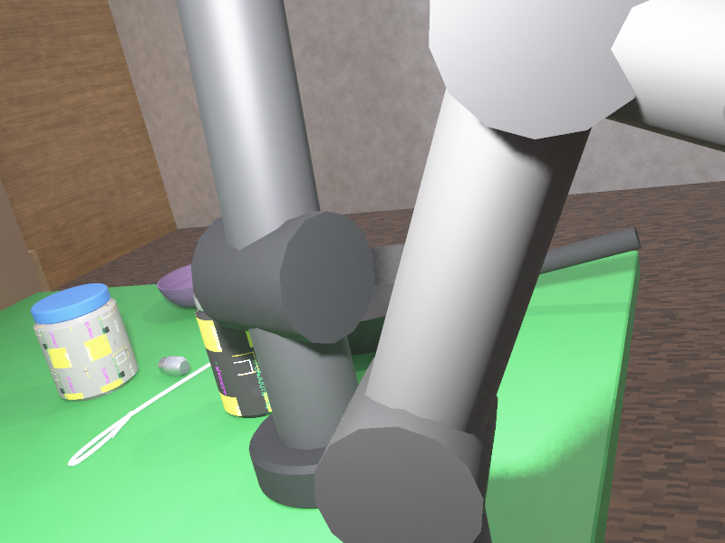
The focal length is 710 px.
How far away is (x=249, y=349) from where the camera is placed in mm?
613

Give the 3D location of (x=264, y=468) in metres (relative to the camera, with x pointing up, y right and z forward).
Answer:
(-0.138, -0.069, 0.499)

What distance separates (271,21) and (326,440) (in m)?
0.281

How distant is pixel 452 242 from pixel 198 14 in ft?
0.876

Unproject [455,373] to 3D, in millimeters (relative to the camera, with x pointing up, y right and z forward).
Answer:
(-37, 34, 257)

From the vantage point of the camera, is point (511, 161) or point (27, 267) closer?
point (511, 161)

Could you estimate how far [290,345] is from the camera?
47.7cm

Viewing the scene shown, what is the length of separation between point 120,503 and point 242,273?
23.2 centimetres

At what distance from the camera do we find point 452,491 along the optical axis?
0.859 ft

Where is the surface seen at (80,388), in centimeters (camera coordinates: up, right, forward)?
(-12.3, -29.5, 74.6)

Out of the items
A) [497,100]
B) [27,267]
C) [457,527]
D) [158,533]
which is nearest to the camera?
[497,100]

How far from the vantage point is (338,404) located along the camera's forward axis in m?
0.498

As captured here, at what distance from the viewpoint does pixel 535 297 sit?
0.763 metres

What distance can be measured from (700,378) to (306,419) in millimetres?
1577

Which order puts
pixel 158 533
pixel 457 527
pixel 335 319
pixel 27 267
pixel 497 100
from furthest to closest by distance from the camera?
pixel 27 267 → pixel 158 533 → pixel 335 319 → pixel 457 527 → pixel 497 100

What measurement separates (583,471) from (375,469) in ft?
0.838

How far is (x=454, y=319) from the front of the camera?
249mm

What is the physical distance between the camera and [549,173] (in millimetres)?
229

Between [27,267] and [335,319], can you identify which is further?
[27,267]

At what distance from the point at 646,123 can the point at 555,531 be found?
0.970 ft

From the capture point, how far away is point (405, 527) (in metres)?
0.273

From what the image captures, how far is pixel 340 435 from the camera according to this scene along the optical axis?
27.0cm

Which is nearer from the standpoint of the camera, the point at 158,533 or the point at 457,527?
the point at 457,527
